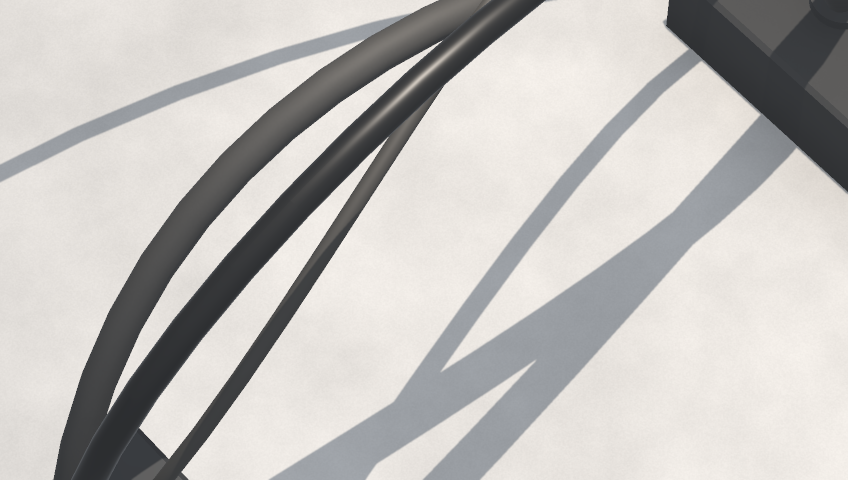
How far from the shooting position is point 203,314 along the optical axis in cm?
103.3

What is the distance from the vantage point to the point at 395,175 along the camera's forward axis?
53.92 inches

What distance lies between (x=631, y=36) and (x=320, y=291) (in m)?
0.166

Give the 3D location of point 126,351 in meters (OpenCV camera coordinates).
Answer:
(-0.094, 0.035, 1.110)

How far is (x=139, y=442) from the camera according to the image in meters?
1.202

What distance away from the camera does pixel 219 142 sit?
137.7 cm

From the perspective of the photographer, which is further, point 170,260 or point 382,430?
point 382,430

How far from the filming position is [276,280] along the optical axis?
1350 millimetres

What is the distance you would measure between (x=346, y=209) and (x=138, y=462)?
0.163 metres

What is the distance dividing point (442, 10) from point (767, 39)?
11.07 inches

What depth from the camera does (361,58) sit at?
1080 mm

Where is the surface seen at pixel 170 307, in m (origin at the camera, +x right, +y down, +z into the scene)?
(-0.097, 0.026, 1.345)

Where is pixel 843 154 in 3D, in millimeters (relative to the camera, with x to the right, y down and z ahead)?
(161, -33, 1343)

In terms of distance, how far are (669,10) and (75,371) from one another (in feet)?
0.898

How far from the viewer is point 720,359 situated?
4.374ft

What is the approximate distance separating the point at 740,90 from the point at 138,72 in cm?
23.8

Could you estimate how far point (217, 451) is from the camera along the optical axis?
4.324ft

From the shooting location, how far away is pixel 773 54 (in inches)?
52.69

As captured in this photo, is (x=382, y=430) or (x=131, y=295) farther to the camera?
(x=382, y=430)

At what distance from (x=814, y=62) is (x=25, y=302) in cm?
31.5

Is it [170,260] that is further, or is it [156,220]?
[156,220]
